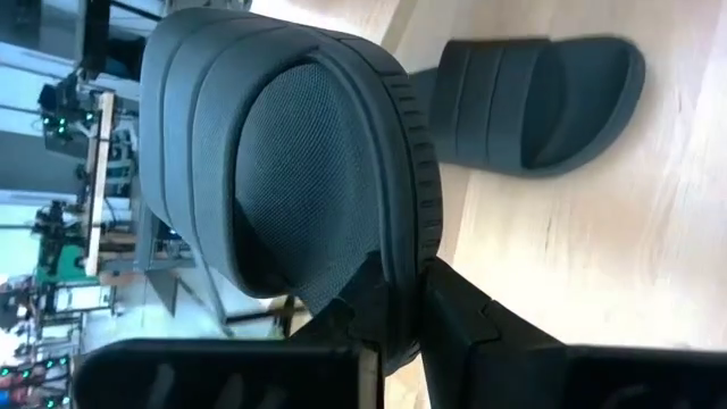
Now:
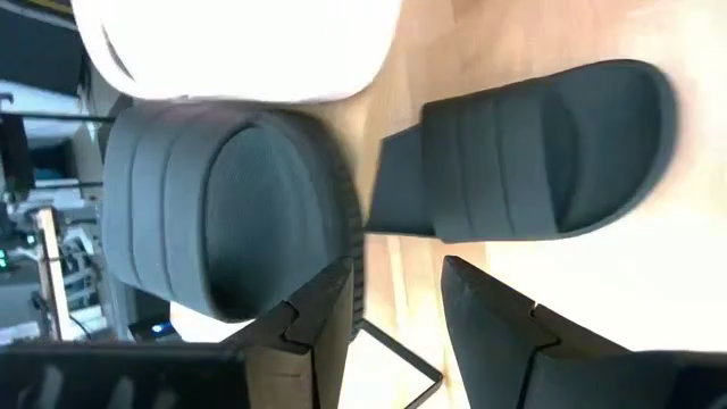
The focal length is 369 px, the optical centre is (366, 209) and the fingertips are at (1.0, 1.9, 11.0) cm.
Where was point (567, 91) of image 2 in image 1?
[565, 57]
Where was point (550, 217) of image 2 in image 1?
[518, 156]
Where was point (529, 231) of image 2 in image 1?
[500, 160]
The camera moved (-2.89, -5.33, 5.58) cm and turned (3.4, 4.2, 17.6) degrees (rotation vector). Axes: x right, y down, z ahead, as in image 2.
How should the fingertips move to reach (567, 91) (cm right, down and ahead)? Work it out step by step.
Same point in image 1: (565, 57)
Lens distortion: small
With the camera's turn undone = (565, 57) rotated by (-3.4, -4.2, -17.6) degrees = (479, 40)
Shift in x = 479 - 567 = -88 px
Pixels from centre = 479 - 366 = 113 px
Depth = (focal length * move right - pixels from centre * move ahead) / shift = (369 * (-2.89) - 113 * 5.58) / (-88) = (-1066.41 - 630.54) / (-88) = -1696.95 / (-88) = 19.3 cm
Right of the camera = (x - centre x) * depth / focal length = (567 - 366) * 19.3 / 369 = 10.5 cm
Down from the camera = (y - centre y) * depth / focal length = (91 - 209) * 19.3 / 369 = -6.2 cm
From the fingertips = (right, down, depth) - fingertips = (10.5, -6.2, 19.3) - (1.0, 1.9, 11.0) = (9.5, -8.1, 8.3) cm
If I closed now, would that point be between the fingertips? no
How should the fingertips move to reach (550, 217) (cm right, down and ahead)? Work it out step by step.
Same point in image 1: (518, 156)
Lens distortion: small
With the camera's turn undone = (518, 156) rotated by (-3.4, -4.2, -17.6) degrees = (467, 141)
Shift in x = 467 - 550 = -83 px
Pixels from centre = 467 - 366 = 101 px
Depth = (focal length * move right - pixels from centre * move ahead) / shift = (369 * (-2.89) - 101 * 5.58) / (-83) = (-1066.41 - 563.58) / (-83) = -1629.99 / (-83) = 19.6 cm
Right of the camera = (x - centre x) * depth / focal length = (550 - 366) * 19.6 / 369 = 9.8 cm
Down from the camera = (y - centre y) * depth / focal length = (217 - 209) * 19.6 / 369 = 0.4 cm
From the fingertips = (right, down, depth) - fingertips = (9.8, 0.4, 19.6) - (1.0, 1.9, 11.0) = (8.8, -1.5, 8.6) cm
If I closed now, would that point be between the fingertips? no
